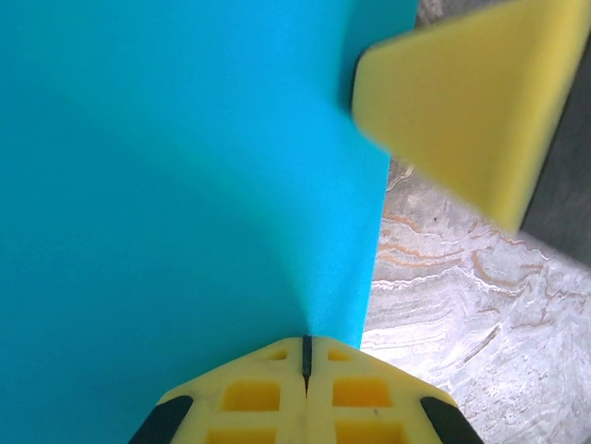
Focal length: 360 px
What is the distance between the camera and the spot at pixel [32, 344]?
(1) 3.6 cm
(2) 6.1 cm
2
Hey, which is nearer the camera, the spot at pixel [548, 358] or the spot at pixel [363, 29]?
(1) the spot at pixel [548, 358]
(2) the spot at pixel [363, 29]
2
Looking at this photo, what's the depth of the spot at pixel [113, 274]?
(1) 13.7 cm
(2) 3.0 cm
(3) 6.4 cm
3
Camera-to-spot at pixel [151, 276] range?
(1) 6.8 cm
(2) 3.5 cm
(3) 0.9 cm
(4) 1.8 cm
1
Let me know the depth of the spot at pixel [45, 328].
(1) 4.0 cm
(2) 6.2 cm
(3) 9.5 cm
2
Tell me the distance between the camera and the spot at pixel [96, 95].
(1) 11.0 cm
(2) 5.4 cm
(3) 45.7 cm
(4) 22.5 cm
2
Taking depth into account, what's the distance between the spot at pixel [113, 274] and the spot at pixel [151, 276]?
0.7 cm
